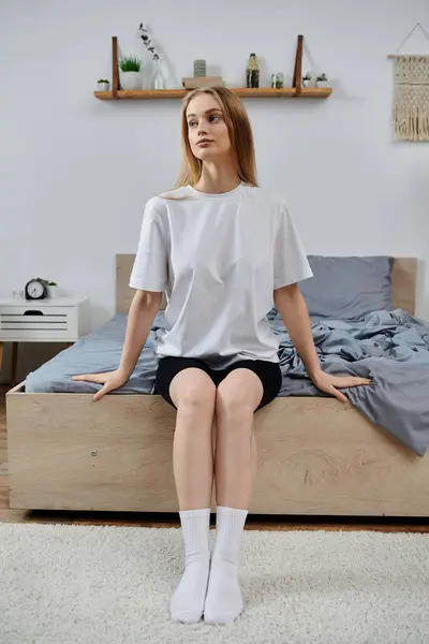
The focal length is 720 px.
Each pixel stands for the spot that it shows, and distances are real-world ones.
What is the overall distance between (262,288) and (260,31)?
237 centimetres

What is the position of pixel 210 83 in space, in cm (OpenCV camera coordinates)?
(-2, -121, 362)

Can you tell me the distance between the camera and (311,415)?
201cm

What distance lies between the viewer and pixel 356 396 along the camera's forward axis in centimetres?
199

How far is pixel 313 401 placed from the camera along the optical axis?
200 centimetres

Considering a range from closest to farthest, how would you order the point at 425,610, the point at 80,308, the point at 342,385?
the point at 425,610
the point at 342,385
the point at 80,308

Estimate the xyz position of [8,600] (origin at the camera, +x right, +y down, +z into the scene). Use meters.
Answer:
(-0.47, 0.63, 1.62)

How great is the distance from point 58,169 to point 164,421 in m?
2.24

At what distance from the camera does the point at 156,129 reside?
3.81 m

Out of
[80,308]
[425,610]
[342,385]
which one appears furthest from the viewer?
[80,308]

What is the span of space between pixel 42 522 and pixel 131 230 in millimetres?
2085

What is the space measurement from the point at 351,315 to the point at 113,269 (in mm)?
1317

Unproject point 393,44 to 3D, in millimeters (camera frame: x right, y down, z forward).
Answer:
(925, -1437, 3709)

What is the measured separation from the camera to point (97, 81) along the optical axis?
3.78 metres

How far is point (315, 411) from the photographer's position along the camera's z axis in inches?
79.0

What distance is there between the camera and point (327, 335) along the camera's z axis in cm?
256

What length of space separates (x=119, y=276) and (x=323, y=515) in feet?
6.83

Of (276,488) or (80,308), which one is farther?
(80,308)

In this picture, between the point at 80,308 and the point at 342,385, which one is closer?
the point at 342,385

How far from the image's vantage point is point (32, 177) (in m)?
3.86

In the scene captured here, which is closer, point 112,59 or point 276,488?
point 276,488

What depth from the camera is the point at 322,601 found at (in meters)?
1.61

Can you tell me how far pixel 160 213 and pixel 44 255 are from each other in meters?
2.22
